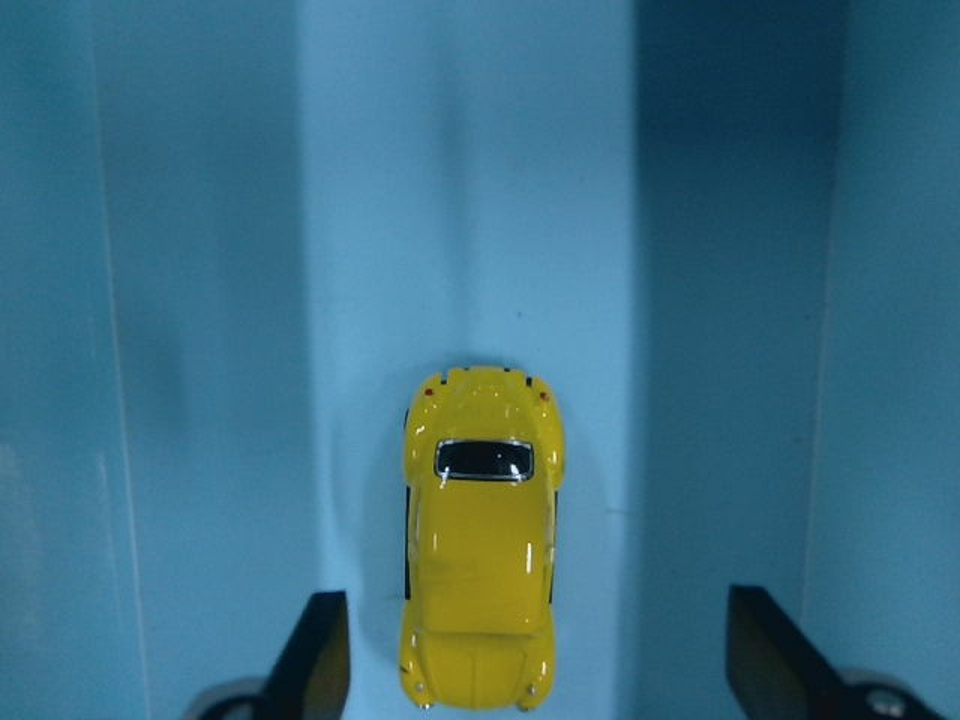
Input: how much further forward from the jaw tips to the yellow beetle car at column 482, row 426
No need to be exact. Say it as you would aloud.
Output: forty-six millimetres
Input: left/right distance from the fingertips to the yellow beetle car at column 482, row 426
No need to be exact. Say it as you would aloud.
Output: left: thirteen millimetres
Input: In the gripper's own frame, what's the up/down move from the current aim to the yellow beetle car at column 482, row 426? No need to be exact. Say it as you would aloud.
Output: up: thirty-five millimetres
